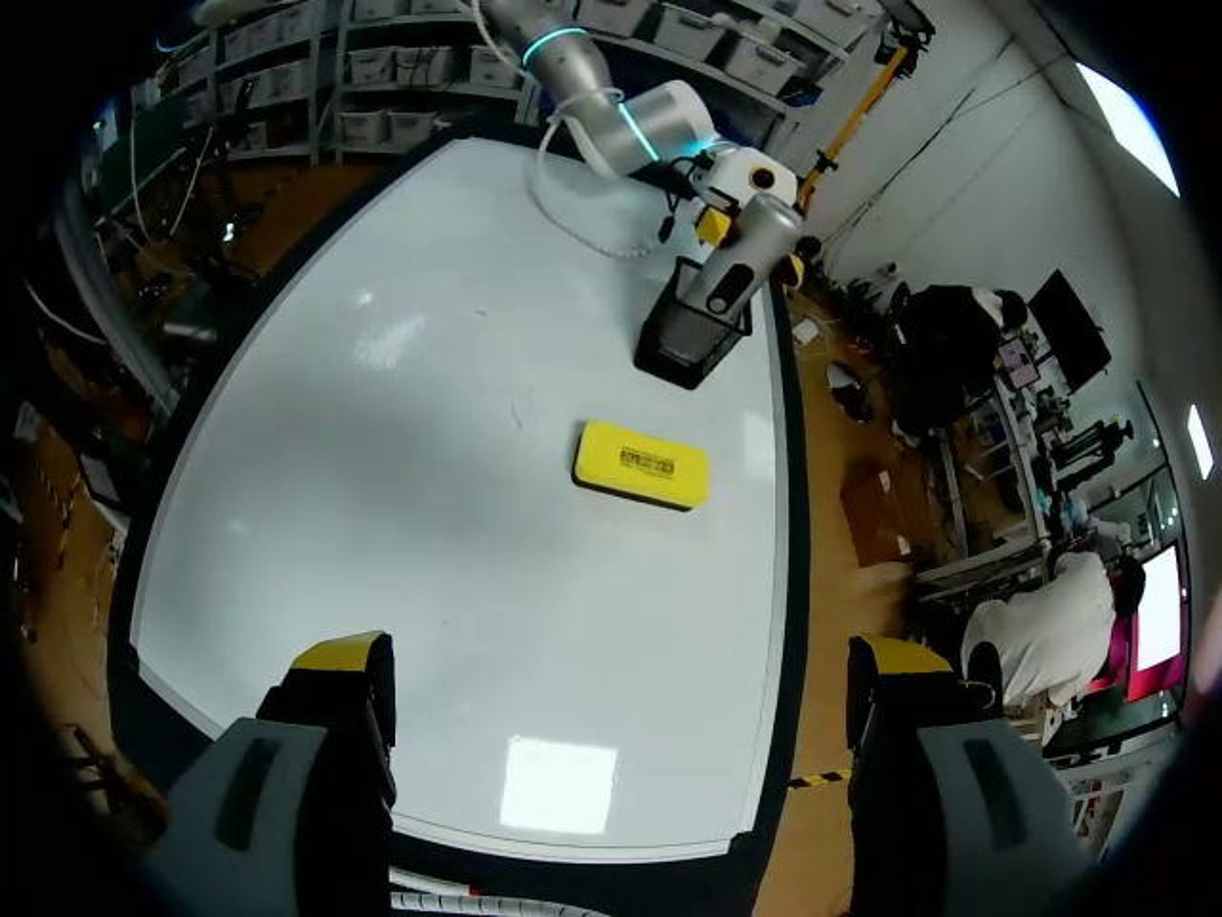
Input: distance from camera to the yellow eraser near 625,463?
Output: 31.6 cm
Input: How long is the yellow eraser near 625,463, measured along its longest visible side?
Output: 10.9 cm
